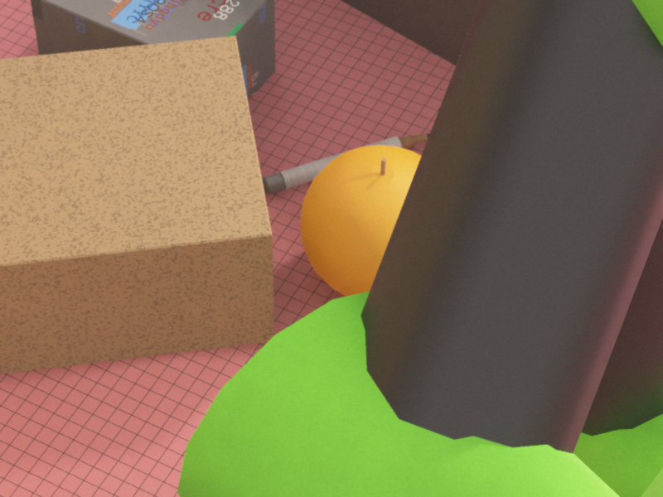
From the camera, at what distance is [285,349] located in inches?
16.35

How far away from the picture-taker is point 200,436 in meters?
0.420

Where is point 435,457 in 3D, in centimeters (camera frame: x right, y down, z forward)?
(2.5, 5.1, 39.4)

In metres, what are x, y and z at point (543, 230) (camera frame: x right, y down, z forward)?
(0.052, -0.004, 0.399)

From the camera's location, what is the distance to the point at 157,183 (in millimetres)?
784

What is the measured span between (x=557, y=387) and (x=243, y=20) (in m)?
0.526

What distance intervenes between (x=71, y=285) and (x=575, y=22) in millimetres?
417

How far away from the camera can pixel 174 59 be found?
84.1 centimetres

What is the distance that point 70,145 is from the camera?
800 millimetres

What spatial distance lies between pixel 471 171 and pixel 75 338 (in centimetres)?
42.9

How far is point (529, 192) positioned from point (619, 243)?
0.028m

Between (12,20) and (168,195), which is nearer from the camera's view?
(168,195)

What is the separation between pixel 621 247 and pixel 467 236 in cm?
4.0

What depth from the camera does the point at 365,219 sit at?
0.790m

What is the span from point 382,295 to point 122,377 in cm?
41.4

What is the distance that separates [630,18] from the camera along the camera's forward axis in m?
0.400

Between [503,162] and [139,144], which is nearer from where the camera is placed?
[503,162]

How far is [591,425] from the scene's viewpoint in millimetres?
614

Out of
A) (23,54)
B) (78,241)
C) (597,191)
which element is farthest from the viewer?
(23,54)

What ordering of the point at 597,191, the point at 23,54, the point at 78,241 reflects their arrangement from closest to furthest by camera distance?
1. the point at 597,191
2. the point at 78,241
3. the point at 23,54

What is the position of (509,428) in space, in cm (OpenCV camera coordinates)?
(4.4, 4.5, 40.0)

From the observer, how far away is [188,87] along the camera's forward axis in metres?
0.827
